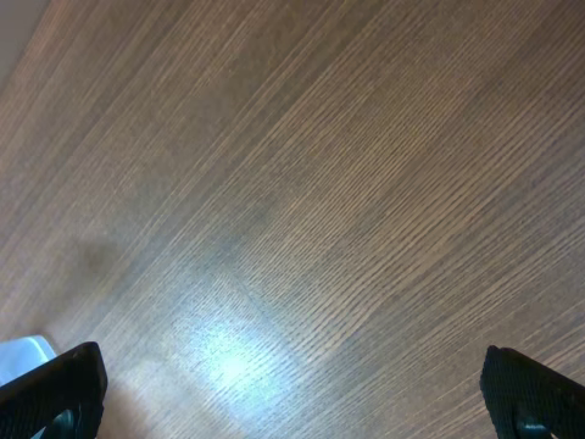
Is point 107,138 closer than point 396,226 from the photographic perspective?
No

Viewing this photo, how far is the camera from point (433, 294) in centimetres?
24.4

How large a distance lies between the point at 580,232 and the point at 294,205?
17.1cm

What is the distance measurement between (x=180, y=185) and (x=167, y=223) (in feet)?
0.107

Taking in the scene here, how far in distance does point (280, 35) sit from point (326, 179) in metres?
0.106

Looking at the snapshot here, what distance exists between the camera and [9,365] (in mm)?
336

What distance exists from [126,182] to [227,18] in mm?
152

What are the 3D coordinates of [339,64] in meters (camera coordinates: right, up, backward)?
(0.031, 0.103, -0.260)

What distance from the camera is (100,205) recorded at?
1.123ft

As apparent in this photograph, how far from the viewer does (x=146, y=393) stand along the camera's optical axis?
0.332m

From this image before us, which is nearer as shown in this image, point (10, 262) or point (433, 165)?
point (433, 165)

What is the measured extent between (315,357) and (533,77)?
22.1 cm

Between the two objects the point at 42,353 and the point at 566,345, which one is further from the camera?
the point at 42,353

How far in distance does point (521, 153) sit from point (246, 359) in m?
0.229

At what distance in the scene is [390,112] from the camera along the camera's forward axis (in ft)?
0.816

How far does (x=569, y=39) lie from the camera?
0.692 feet

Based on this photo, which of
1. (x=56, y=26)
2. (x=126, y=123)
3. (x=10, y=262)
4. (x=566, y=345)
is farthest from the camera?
(x=10, y=262)

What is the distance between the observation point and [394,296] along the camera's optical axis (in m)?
0.252

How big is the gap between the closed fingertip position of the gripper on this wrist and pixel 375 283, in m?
0.170

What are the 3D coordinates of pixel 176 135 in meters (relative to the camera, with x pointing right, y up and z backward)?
(-0.090, 0.065, -0.310)

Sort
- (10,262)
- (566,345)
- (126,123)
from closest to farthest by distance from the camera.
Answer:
(566,345) → (126,123) → (10,262)

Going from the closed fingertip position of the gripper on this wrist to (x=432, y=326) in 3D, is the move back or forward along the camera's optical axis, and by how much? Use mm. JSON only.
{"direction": "forward", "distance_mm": 149}

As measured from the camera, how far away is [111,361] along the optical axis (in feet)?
1.131

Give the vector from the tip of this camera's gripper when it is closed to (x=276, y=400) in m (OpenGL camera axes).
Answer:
(-0.014, -0.097, -0.192)

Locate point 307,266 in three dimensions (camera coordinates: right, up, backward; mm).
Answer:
(11, -32, -274)

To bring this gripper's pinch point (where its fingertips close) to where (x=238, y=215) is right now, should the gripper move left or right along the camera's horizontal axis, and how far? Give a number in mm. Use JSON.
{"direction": "left", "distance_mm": 42}

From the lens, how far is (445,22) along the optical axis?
0.234m
